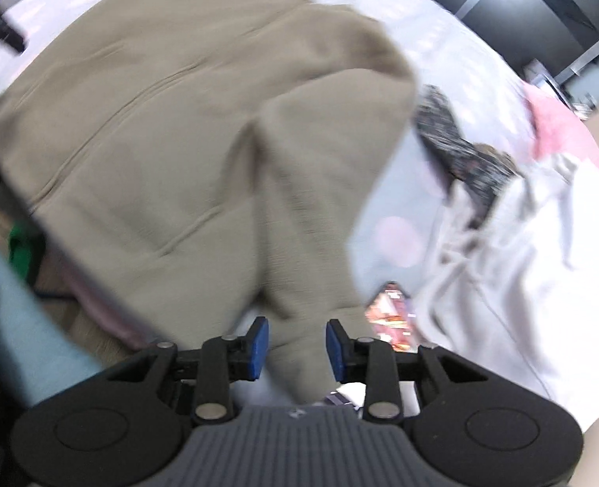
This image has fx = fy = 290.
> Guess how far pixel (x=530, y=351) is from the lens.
181 mm
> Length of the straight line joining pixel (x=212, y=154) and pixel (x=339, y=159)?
124 mm
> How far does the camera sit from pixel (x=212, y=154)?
258 mm
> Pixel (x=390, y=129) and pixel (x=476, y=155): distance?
145 mm
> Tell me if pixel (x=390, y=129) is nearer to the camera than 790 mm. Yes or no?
yes
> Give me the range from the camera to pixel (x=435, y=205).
364 mm
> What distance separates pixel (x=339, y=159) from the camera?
286 mm
